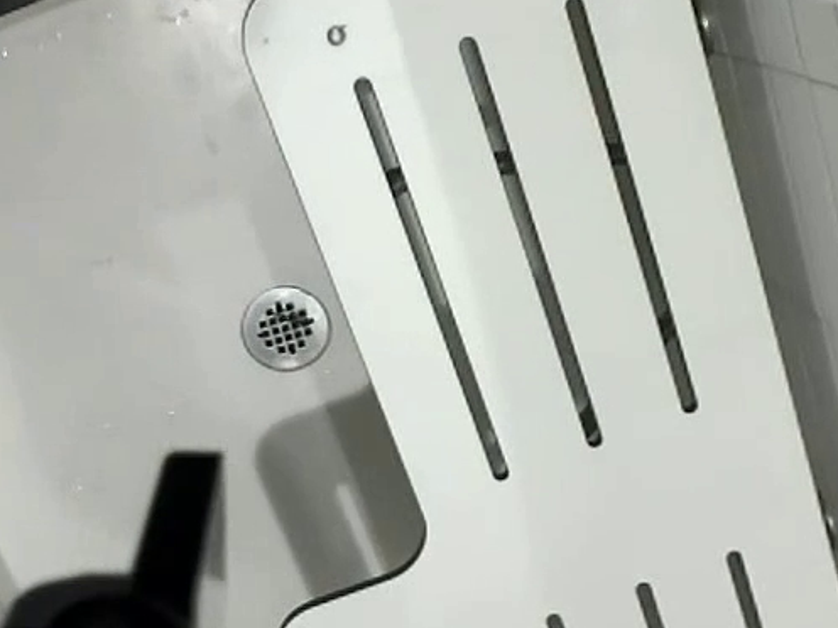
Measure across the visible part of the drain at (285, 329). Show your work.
Real span: about 11.0 cm
Edge pixels: (285, 286), (285, 370)
Span in the image = 370 - 286 = 84 px
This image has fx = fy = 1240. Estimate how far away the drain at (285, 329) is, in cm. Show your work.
Depth = focal length * real span / span in the image = 1240 * 11.0 / 84 = 162.4 cm
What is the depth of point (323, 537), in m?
1.680
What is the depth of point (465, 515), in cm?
110.4
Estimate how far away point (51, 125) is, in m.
1.455
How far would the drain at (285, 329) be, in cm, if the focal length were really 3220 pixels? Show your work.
Depth = focal length * real span / span in the image = 3220 * 11.0 / 84 = 421.7 cm
